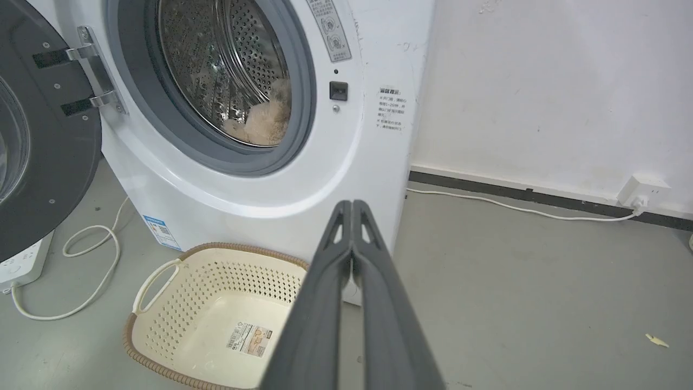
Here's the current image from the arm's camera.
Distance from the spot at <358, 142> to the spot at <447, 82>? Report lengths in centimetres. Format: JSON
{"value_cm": 55.0}
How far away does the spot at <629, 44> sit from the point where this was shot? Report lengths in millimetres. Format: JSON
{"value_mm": 572}
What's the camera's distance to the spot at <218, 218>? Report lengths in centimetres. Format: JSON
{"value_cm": 54.0}
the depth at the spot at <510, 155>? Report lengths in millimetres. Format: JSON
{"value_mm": 808}
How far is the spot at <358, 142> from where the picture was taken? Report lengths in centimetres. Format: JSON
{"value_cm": 33.5}
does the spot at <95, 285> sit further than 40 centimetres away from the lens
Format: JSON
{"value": true}
